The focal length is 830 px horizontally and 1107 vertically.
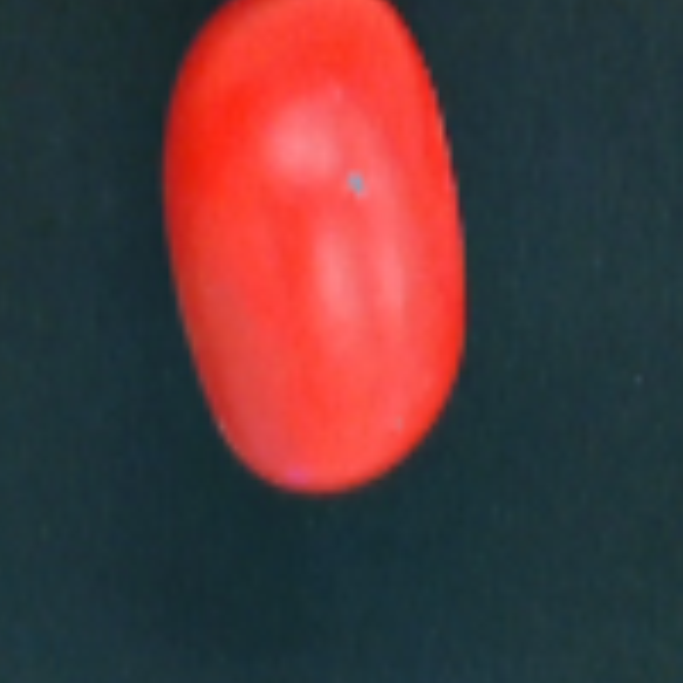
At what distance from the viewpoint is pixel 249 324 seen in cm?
13.2

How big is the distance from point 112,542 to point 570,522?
0.12 m

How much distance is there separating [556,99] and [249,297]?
0.254 feet

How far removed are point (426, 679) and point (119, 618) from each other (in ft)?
0.28

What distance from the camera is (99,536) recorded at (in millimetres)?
203

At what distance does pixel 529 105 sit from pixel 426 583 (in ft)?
0.31

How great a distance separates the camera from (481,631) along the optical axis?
22.3 centimetres

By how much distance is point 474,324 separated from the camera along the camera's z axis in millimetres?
189

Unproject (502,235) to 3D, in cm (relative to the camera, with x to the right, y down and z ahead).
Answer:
(3.5, -1.7, 18.2)

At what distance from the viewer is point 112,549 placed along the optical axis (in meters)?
0.20

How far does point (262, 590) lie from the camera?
8.38 inches

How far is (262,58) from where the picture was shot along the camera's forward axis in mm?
128

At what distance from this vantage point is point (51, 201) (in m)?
0.17

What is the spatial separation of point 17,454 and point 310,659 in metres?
0.09

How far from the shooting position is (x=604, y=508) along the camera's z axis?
0.21 meters

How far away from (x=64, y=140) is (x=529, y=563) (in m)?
0.14

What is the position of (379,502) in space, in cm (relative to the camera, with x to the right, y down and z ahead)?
(0.9, 3.0, 20.5)

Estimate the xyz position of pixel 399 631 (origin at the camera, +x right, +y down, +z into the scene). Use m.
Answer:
(0.016, 0.058, 0.221)

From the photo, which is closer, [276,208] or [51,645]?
[276,208]

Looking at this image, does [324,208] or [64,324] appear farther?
[64,324]
